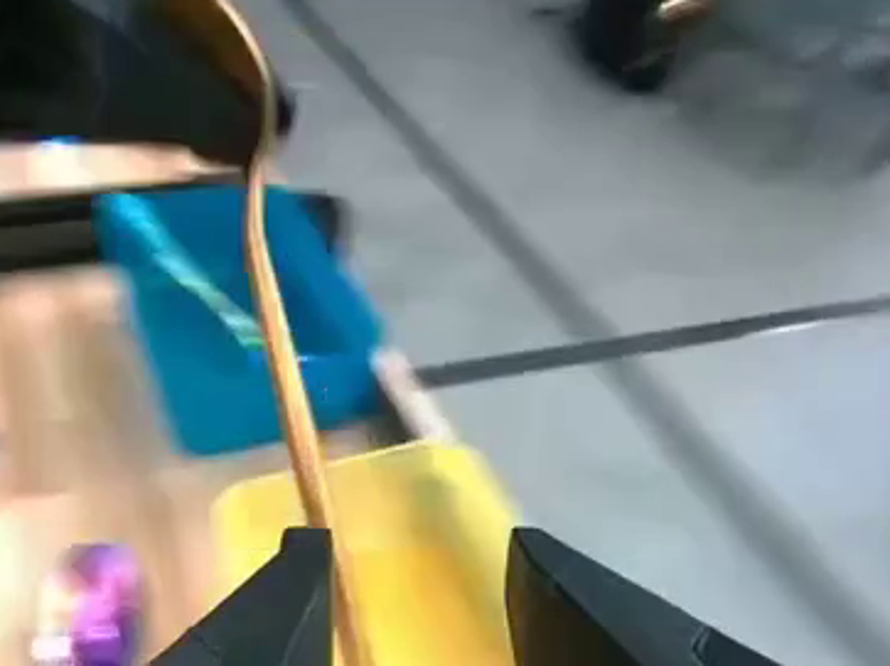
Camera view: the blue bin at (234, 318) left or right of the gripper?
left
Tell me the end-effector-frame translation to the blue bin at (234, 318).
93 mm to the left, 58 mm down and 418 mm forward
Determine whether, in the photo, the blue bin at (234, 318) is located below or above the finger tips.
above
